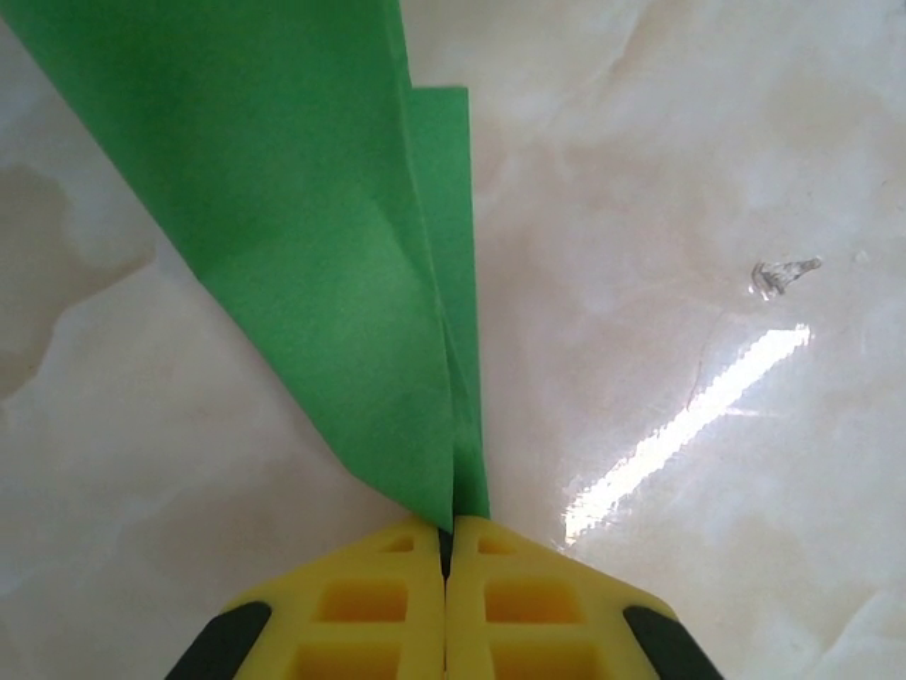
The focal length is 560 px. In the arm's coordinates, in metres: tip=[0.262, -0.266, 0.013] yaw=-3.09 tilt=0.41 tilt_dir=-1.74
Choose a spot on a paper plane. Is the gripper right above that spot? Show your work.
Paper plane: pixel (327, 255)
Spot straight below the gripper: (447, 543)
Gap right in the picture ~ -0.020 m
Gap up in the picture ~ 0.048 m
Picture right, in the arm's axes = (cos(yaw), sin(yaw)) = (cos(-3.09), sin(-3.09)) = (-0.999, -0.052)
Picture up, in the arm's axes = (-sin(yaw), cos(yaw)) = (0.052, -0.999)
Move = gap right * picture right + gap up * picture up = -0.020 * (-0.999, -0.052) + 0.048 * (0.052, -0.999) = (0.022, -0.047) m
New position = tip + move = (0.262, -0.266) + (0.022, -0.047) = (0.284, -0.313) m
Length of the move = sqrt(0.022**2 + (-0.047)**2) = 0.052 m
Lined up (within 0.02 m)? 0.052 >= 0.02, so no
